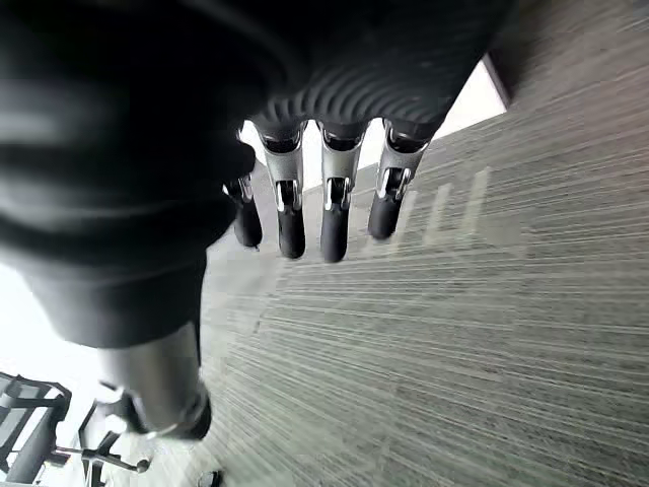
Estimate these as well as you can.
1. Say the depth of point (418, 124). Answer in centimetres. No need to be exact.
About 9 centimetres
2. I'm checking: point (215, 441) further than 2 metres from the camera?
No
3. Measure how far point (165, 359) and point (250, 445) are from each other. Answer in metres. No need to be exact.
About 1.06 metres
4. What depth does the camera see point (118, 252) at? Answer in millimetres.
About 69 millimetres
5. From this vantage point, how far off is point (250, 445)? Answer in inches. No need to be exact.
About 41 inches
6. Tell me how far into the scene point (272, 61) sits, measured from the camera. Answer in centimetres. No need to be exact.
About 7 centimetres
